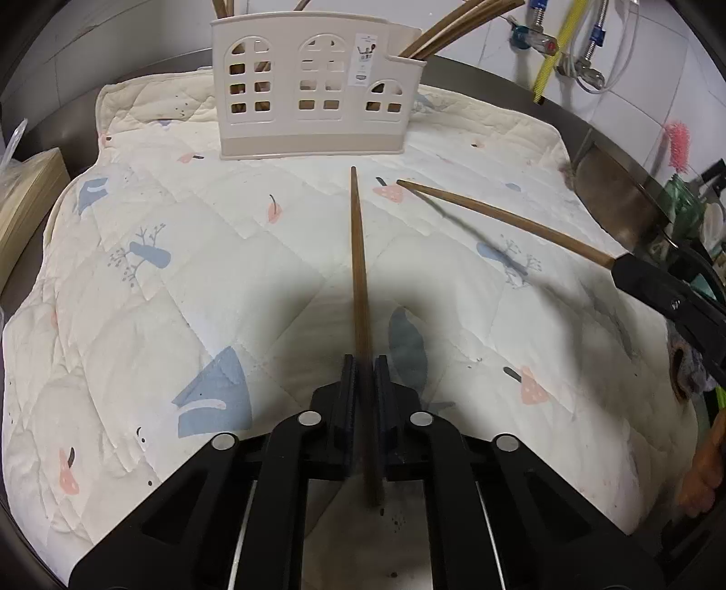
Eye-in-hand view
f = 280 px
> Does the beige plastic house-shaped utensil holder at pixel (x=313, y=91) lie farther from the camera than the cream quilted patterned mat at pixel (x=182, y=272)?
yes
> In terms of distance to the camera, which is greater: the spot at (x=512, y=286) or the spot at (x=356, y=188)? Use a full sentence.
For the spot at (x=512, y=286) versus the spot at (x=356, y=188), the deeper object is the spot at (x=356, y=188).
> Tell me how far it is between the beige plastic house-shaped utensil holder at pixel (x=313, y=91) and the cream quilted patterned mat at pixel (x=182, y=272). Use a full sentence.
The Euclidean distance from the beige plastic house-shaped utensil holder at pixel (x=313, y=91) to the cream quilted patterned mat at pixel (x=182, y=272) measures 181 mm.
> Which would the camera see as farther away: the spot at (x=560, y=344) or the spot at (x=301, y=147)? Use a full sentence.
When the spot at (x=560, y=344) and the spot at (x=301, y=147) are compared by camera distance, the farther is the spot at (x=301, y=147).
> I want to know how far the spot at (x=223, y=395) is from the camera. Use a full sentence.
Looking through the camera, the spot at (x=223, y=395) is about 108 mm away.
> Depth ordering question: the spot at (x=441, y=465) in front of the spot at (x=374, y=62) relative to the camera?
yes
